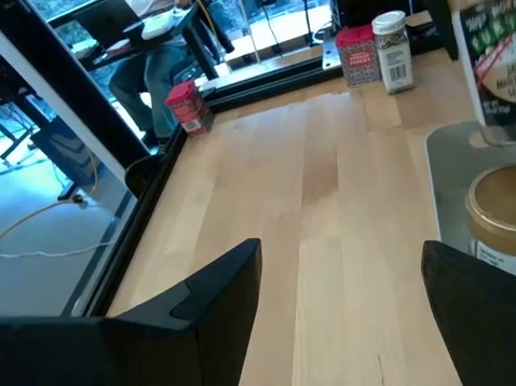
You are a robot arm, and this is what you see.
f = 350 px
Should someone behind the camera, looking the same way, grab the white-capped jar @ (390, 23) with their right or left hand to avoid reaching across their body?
right
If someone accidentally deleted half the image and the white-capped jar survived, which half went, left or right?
left
